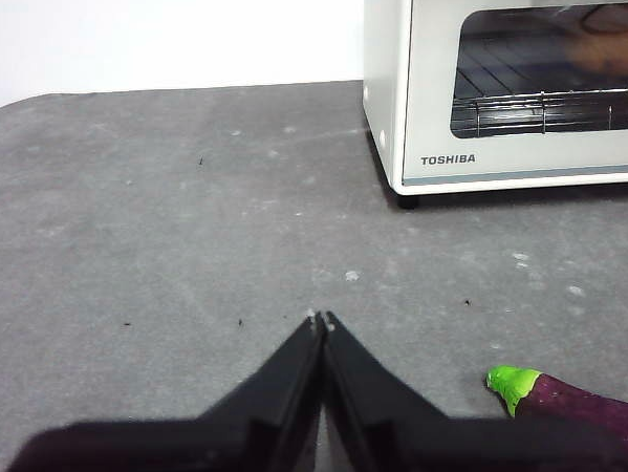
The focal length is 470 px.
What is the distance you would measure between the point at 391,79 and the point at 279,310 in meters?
0.188

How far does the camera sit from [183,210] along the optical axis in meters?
0.427

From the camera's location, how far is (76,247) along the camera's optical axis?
0.387 meters

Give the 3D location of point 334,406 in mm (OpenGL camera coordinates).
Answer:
(4, -35, -99)

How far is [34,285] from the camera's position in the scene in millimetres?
348

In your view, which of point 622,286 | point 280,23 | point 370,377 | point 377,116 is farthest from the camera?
point 280,23

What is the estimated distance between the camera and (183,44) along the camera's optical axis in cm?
68.6

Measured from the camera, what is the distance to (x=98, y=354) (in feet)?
0.951

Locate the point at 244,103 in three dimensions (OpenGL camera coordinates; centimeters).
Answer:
(-9.7, 18.6, -66.8)

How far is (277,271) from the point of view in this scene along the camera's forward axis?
0.347 metres

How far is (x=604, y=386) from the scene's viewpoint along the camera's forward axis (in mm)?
250

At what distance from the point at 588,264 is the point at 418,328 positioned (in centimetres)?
14.0

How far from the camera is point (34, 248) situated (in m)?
0.389

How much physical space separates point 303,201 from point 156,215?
130 millimetres

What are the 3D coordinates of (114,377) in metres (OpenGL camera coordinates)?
(-0.113, -0.080, -0.275)

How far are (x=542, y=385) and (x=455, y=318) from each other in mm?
79

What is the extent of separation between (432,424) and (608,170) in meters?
0.390

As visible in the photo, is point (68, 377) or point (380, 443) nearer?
point (380, 443)

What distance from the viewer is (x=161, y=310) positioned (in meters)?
0.317

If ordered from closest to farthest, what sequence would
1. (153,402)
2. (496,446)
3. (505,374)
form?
(496,446) < (505,374) < (153,402)

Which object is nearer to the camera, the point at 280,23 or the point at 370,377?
the point at 370,377

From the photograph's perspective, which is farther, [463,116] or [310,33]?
[310,33]

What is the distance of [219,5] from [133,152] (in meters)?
0.265
